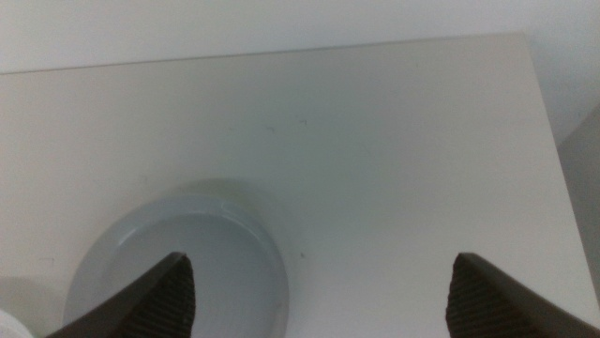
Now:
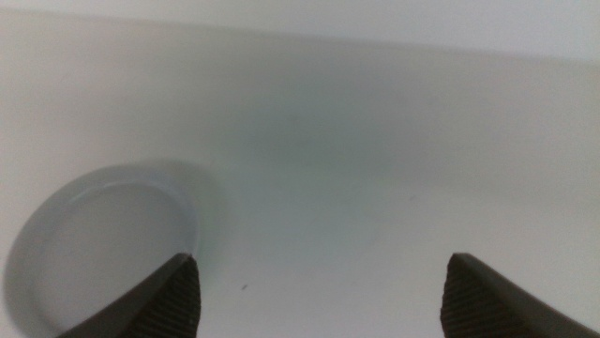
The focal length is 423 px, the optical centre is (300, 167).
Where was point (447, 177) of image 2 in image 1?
[346, 213]
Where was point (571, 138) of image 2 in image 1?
[474, 129]
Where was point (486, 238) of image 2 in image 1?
[397, 284]
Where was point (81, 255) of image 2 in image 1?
out of view
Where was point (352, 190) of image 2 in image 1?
[239, 257]
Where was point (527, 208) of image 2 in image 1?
[437, 234]
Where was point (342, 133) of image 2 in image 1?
[217, 180]
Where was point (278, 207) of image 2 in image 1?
hidden
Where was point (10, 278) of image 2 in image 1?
out of view
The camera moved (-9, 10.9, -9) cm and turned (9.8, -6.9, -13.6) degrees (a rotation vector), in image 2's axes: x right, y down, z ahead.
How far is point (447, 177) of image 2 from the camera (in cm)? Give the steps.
Same point in image 1: (346, 213)
Lens distortion: small
Corrected for the turn = (346, 213) rotated by (-9.8, 6.9, 13.6) degrees = (379, 306)
Disparity in y = 306 - 177 = 129 px
Pixels from centre = 306 - 167 = 139 px
Depth = (focal length * move down - pixels from centre * move ahead) / disparity = (423 * 10.9 - 139 * (-9)) / 129 = (4610.7 - (-1251)) / 129 = 5861.7 / 129 = 45.4 cm
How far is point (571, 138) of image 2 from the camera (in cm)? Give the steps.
Same point in image 1: (474, 129)
Lens distortion: small
Corrected for the turn = (474, 129) rotated by (-9.8, 6.9, 13.6) degrees = (534, 252)
Disparity in y = 252 - 138 = 114 px
Pixels from centre = 252 - 167 = 85 px
Depth = (focal length * move down - pixels from centre * move ahead) / disparity = (423 * 10.9 - 85 * (-9)) / 114 = (4610.7 - (-765)) / 114 = 5375.7 / 114 = 47.2 cm
